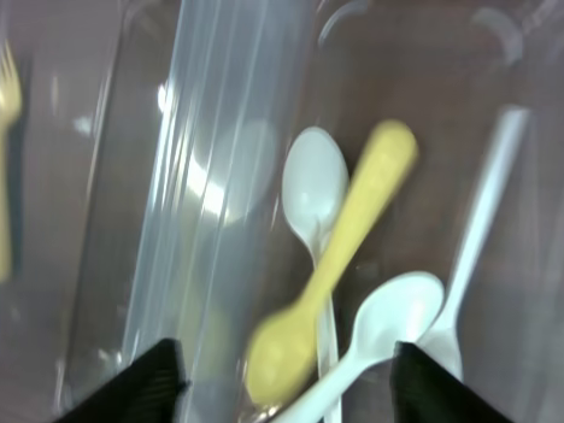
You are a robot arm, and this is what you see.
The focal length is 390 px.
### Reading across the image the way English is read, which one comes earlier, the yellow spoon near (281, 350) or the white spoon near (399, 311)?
the yellow spoon

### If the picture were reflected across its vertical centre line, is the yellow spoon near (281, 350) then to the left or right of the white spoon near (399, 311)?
right

